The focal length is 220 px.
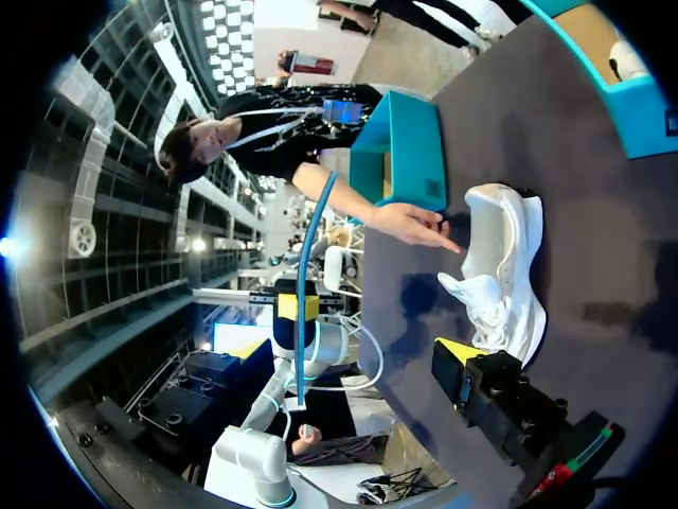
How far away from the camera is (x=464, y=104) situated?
0.365 meters

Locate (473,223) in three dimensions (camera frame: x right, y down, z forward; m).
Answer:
(0.172, -0.054, 0.288)

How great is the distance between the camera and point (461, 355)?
0.081 meters

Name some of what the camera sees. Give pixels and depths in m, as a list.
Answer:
- shoe (507, 273): 0.206 m

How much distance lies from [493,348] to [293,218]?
724.6 cm

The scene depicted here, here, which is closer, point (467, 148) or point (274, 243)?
point (467, 148)

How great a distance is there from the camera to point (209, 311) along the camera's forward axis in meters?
6.103

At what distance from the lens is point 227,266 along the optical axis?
685.6 cm

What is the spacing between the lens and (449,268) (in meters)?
0.458

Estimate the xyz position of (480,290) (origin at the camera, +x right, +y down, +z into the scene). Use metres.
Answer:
(0.131, 0.030, 0.203)

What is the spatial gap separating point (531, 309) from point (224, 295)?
7155 millimetres

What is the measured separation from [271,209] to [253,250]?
1.528m

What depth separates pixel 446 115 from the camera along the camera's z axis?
433mm

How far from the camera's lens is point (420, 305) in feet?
1.868

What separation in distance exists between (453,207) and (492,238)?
0.204 m

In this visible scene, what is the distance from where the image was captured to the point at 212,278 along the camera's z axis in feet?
21.403

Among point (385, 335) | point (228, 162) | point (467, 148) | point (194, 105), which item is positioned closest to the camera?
point (467, 148)

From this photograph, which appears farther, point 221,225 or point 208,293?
point 221,225
